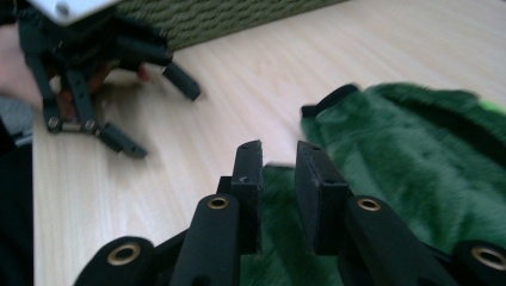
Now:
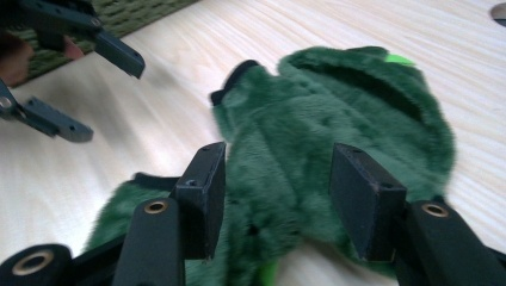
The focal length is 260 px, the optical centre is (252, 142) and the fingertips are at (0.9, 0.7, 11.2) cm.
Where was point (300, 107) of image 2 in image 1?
[403, 138]
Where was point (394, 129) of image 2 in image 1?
[487, 174]
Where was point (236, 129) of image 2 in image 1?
[332, 145]
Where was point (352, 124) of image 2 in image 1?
[451, 163]
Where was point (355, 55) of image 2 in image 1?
[453, 98]
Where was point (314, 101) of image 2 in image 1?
[416, 134]
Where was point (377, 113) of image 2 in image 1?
[464, 156]
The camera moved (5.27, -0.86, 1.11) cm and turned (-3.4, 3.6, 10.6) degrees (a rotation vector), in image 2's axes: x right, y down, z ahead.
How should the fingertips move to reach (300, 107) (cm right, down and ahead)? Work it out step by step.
Same point in image 1: (403, 138)
Lens distortion: small
With the camera's turn undone = (403, 138) rotated by (3.4, -3.6, -10.6) degrees = (378, 97)
Shift in x = 378 - 300 = 78 px
Pixels from centre = 378 - 252 = 126 px
Depth = (focal length * move right - pixels from centre * move ahead) / shift = (260 * 5.27 - 126 * 1.11) / 78 = (1370.2 - 139.86) / 78 = 1230.34 / 78 = 15.8 cm
Right of the camera = (x - centre x) * depth / focal length = (300 - 252) * 15.8 / 260 = 2.9 cm
Down from the camera = (y - centre y) * depth / focal length = (107 - 142) * 15.8 / 260 = -2.1 cm
Offset = (right, down, depth) - fingertips = (2.9, -2.1, 15.8) - (0.9, 0.7, 11.2) = (2.0, -2.8, 4.6) cm
Is that point where the fingertips would close? no
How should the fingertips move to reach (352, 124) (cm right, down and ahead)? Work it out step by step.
Same point in image 1: (451, 163)
Lens distortion: small
With the camera's turn undone = (451, 163) rotated by (3.4, -3.6, -10.6) degrees = (426, 113)
Shift in x = 426 - 352 = 74 px
Pixels from centre = 426 - 252 = 174 px
Depth = (focal length * move right - pixels from centre * move ahead) / shift = (260 * 5.27 - 174 * 1.11) / 74 = (1370.2 - 193.14) / 74 = 1177.06 / 74 = 15.9 cm
Right of the camera = (x - centre x) * depth / focal length = (352 - 252) * 15.9 / 260 = 6.1 cm
Down from the camera = (y - centre y) * depth / focal length = (124 - 142) * 15.9 / 260 = -1.1 cm
Offset = (right, down, depth) - fingertips = (6.1, -1.1, 15.9) - (0.9, 0.7, 11.2) = (5.2, -1.8, 4.7) cm
Is that point where the fingertips would close? no
